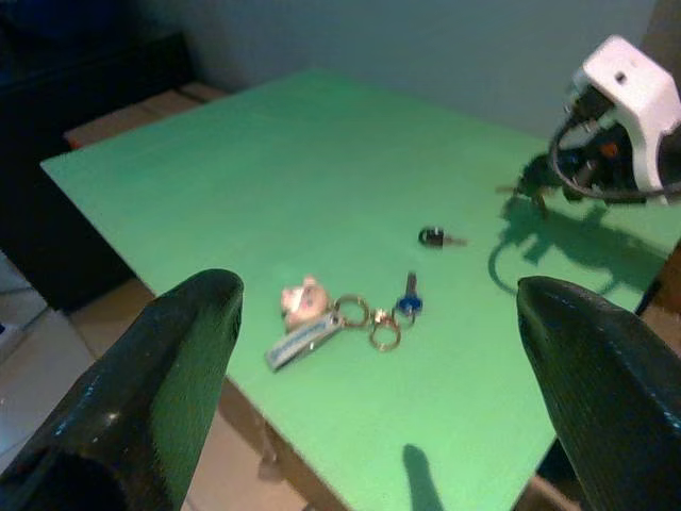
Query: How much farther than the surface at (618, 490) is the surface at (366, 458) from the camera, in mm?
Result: 192
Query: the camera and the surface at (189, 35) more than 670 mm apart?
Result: yes
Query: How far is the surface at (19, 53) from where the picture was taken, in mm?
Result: 863
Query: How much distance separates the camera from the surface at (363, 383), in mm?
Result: 293
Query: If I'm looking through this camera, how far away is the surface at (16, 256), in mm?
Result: 856
